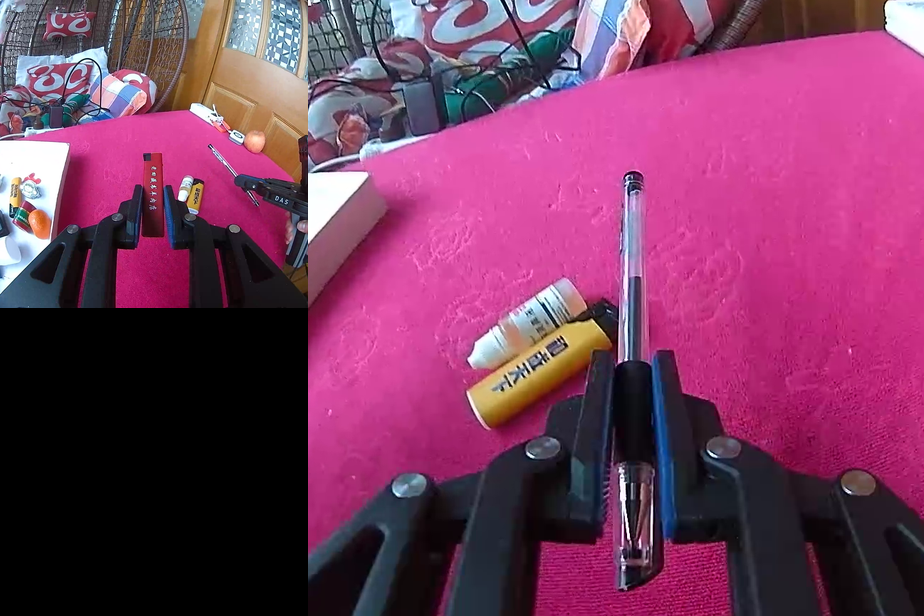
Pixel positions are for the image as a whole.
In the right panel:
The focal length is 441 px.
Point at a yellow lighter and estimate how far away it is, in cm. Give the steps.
Position in the image: (536, 372)
Edges: (533, 344), (560, 384)
Apparent span = √((560 − 533)² + (384 − 344)²) = 48 px
Physical span ≈ 2.1 cm
Depth = focal length × physical span ÷ apparent span = 441 × 2.1 ÷ 48 = 19.3 cm
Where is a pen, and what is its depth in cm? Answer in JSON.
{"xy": [634, 308], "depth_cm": 13.6}
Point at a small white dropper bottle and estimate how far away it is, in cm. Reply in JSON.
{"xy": [529, 322], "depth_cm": 19.4}
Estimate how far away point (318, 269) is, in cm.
28.0
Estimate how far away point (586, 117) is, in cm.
37.3
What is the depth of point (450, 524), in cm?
6.3
